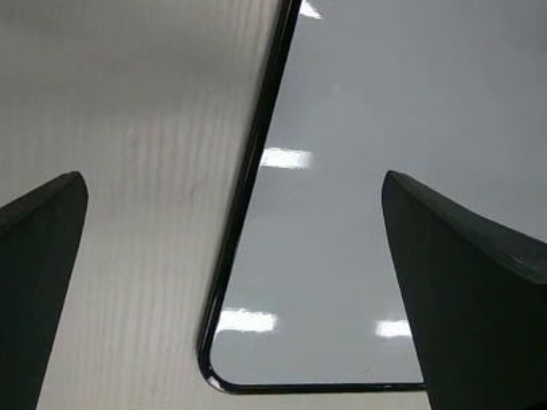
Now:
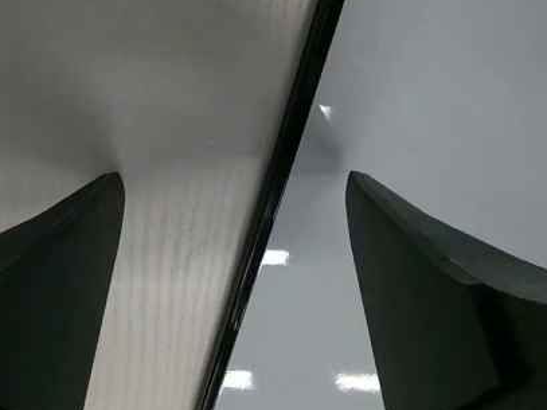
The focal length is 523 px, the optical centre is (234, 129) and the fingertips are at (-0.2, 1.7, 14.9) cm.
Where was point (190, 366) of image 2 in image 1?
[194, 296]
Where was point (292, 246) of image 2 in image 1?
[278, 190]
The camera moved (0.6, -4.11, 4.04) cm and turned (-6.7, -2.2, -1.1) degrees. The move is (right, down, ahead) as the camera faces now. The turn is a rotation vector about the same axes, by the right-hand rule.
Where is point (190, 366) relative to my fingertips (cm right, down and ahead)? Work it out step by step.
Same point in image 1: (194, 296)
Lens distortion: small
Corrected for the turn = (194, 296) rotated by (6.7, 2.2, 1.1) degrees = (213, 230)
Parallax in y = 230 − 366 = -136 px
Pixels from centre = 230 − 129 = 101 px
Depth = (focal length × move down − pixels from centre × move ahead) / parallax = (523 × (-4.11) − 101 × 4.04) / (-136) = (-2149.53 − 408.04) / (-136) = -2557.57 / (-136) = 18.8 cm
Right of the camera = (x − centre x) × depth / focal length = (190 − 234) × 18.8 / 523 = -1.6 cm
Down from the camera = (y − centre y) × depth / focal length = (366 − 129) × 18.8 / 523 = 8.5 cm
Offset = (right, down, depth) − fingertips = (-1.6, 8.5, 18.8) − (-0.2, 1.7, 14.9) = (-1.4, 6.8, 3.9) cm
Between the fingers? no
